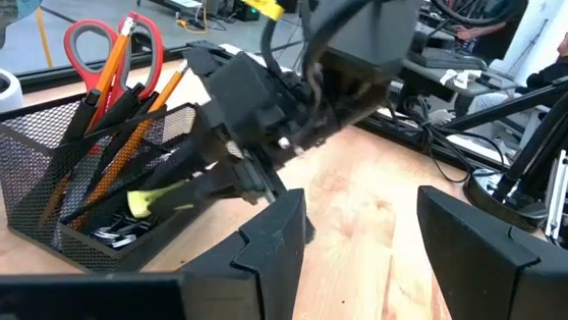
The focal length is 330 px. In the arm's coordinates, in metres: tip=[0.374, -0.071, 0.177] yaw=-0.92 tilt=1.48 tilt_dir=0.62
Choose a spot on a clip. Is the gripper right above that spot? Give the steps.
Clip: at (124, 240)
Spot straight below the gripper: below the picture
Gap right in the picture ≈ -0.115 m
Gap up in the picture ≈ 0.093 m
Picture right, in the arm's axes = (cos(yaw), sin(yaw)) = (cos(-0.92), sin(-0.92)) = (0.606, -0.796)
Picture up, in the arm's axes = (-sin(yaw), cos(yaw)) = (0.796, 0.606)
Move = gap right × picture right + gap up × picture up = -0.115 × (0.606, -0.796) + 0.093 × (0.796, 0.606) = (0.004, 0.148) m
Goal = tip + move = (0.374, -0.071) + (0.004, 0.148) = (0.378, 0.077) m
Length of the move = √(0.004² + 0.148²) = 0.148 m
Lined up (within 0.02 m)? 0.148 ≥ 0.02, so no
